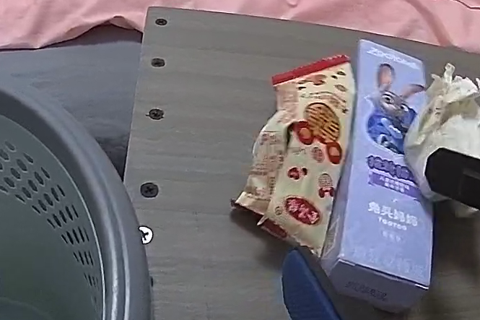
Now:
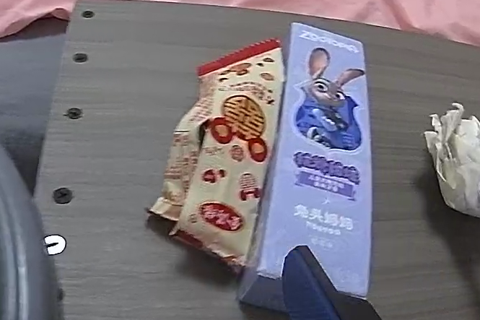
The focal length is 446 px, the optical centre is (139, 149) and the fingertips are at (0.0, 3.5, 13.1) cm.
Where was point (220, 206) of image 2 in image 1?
[302, 201]
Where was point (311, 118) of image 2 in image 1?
[380, 126]
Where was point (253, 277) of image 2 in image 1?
[332, 264]
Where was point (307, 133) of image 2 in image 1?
[377, 140]
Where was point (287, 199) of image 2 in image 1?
[362, 197]
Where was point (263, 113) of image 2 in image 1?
[339, 120]
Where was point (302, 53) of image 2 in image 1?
[370, 68]
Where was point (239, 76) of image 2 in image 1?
[316, 86]
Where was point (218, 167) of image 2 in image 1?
[301, 166]
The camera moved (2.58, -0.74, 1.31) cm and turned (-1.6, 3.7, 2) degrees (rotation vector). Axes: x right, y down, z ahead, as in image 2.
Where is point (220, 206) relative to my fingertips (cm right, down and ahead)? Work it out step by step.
Match in image 1: (302, 201)
Lens distortion: too large to triangulate
Depth by eye ≈ 17.0 cm
Right of the camera = (x − centre x) × depth ÷ focal length = (220 − 139) × 17.0 ÷ 446 = 3.1 cm
Down from the camera = (y − centre y) × depth ÷ focal length = (206 − 149) × 17.0 ÷ 446 = 2.2 cm
Offset = (right, down, depth) − fingertips = (3.1, 2.2, 17.0) − (0.0, 3.5, 13.1) = (3.1, -1.3, 3.9) cm
If I closed now, would that point be between the fingertips? no
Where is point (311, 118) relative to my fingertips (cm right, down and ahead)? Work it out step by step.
Match in image 1: (380, 126)
Lens distortion: too large to triangulate
Depth by eye ≈ 18.6 cm
Right of the camera ≈ 7.6 cm
Down from the camera ≈ -1.3 cm
Offset = (right, down, depth) − fingertips = (7.6, -1.3, 18.6) − (0.0, 3.5, 13.1) = (7.6, -4.8, 5.5) cm
If I closed now, would that point be between the fingertips? no
